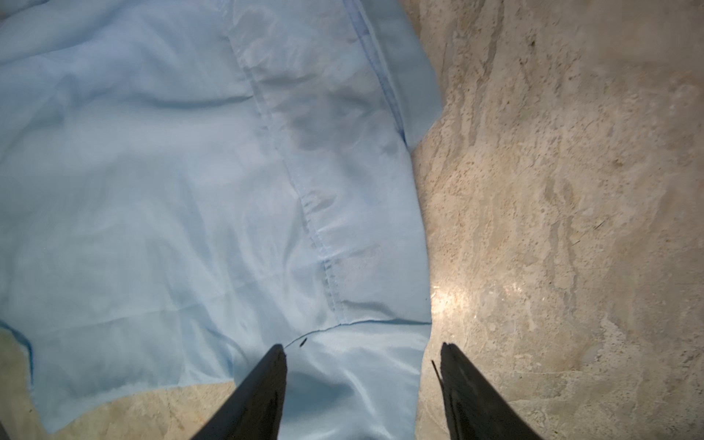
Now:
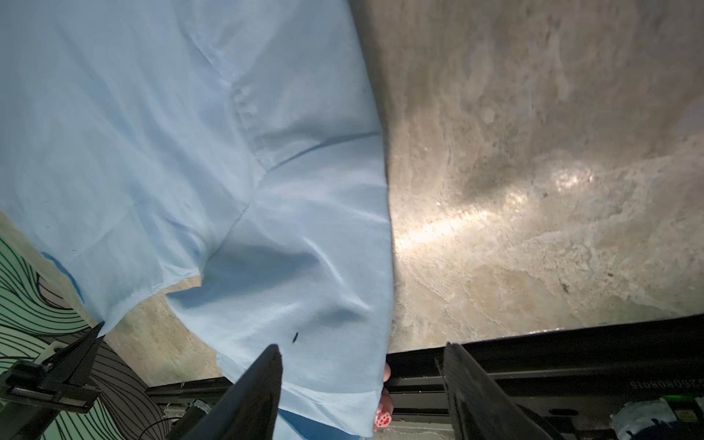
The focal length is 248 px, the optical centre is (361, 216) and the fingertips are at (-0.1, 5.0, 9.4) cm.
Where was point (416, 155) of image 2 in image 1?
[446, 337]
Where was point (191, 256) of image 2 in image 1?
[222, 366]
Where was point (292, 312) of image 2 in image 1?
[327, 437]
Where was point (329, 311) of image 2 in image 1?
[356, 437]
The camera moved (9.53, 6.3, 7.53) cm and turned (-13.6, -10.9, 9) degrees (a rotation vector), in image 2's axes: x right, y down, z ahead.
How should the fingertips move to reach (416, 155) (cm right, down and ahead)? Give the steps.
In image 1: (446, 337)
Lens distortion: small, but non-square pixels can throw off triangulation
Depth ≈ 13.9 cm
Right of the camera ≈ 3.1 cm
Down from the camera ≈ -3.2 cm
Offset = (right, down, depth) − fingertips = (3.1, -3.2, 13.9) − (-0.1, 5.0, 9.4) = (3.2, -8.2, 4.5) cm
Would the fingertips close on that exact spot? no
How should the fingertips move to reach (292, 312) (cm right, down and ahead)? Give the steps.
In image 1: (327, 437)
Lens distortion: small
Without the rotation = (327, 437) rotated by (13.6, 10.9, -9) degrees = (402, 348)
Parallax in x = 402 − 292 = 110 px
Pixels from centre = 402 − 361 = 41 px
Depth = (focal length × move right − pixels from centre × move ahead) ÷ parallax = (248 × 9.53 − 41 × 7.53) ÷ 110 = (2363.44 − 308.73) ÷ 110 = 2054.71 ÷ 110 = 18.7 cm
Right of the camera ≈ -5.2 cm
Down from the camera ≈ 6.7 cm
Offset = (right, down, depth) − fingertips = (-5.2, 6.7, 18.7) − (-0.1, 5.0, 9.4) = (-5.1, 1.7, 9.3) cm
Would the fingertips close on that exact spot? no
